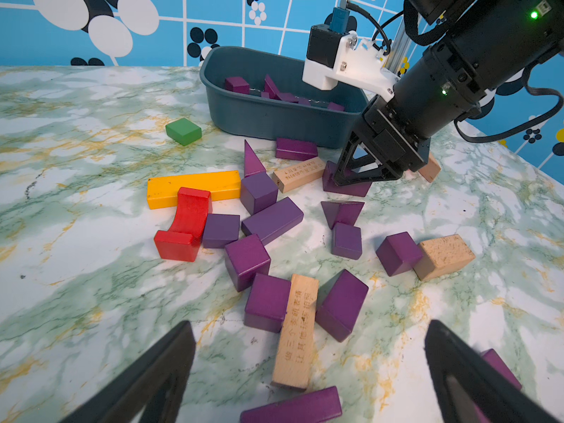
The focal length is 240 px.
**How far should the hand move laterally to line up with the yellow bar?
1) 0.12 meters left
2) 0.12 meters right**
1

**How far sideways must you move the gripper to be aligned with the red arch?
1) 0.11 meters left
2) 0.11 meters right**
1

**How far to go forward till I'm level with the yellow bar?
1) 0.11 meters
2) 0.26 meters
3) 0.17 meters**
3

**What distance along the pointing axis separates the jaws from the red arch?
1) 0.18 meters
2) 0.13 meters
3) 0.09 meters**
2

